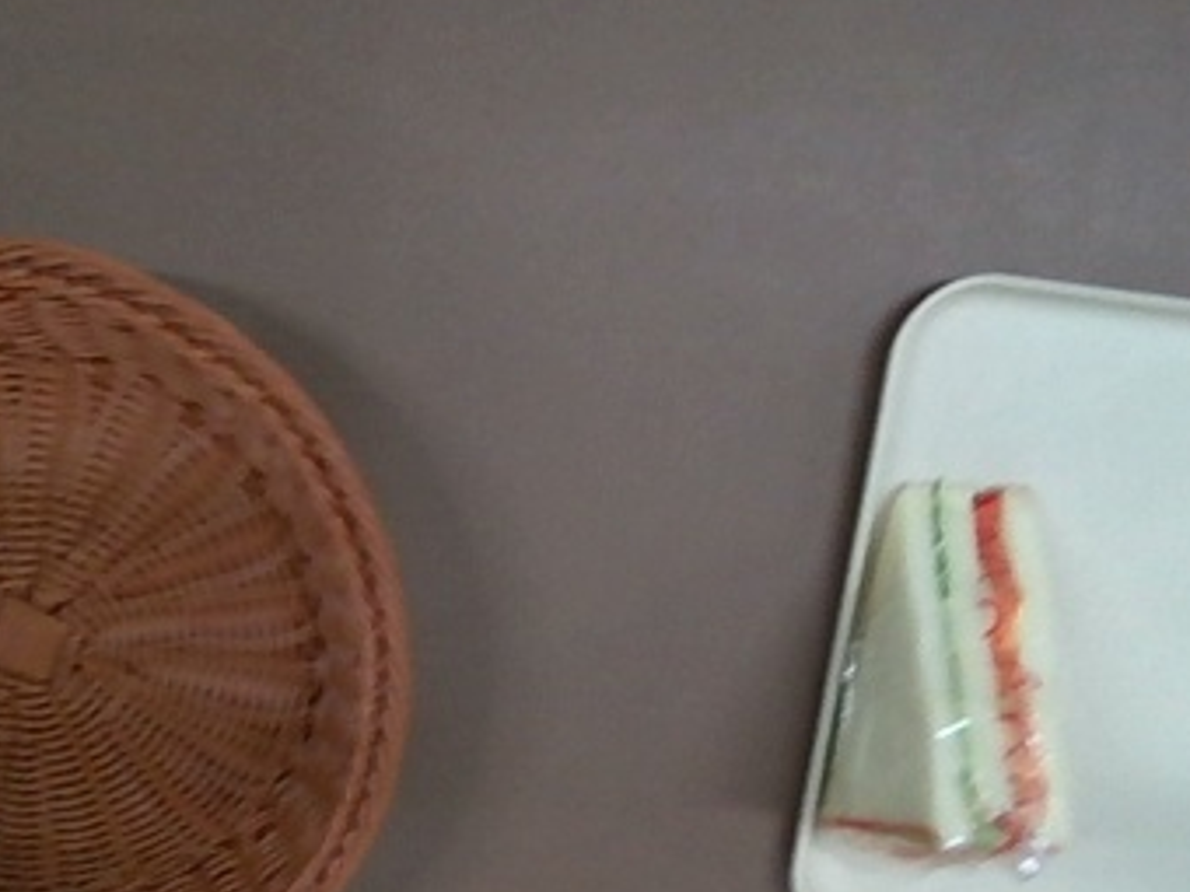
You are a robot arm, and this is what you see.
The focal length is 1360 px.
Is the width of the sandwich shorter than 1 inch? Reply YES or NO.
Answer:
NO
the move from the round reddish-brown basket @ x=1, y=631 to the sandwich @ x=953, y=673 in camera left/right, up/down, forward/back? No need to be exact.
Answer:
14 inches to the right / 1 inch down / 1 inch back
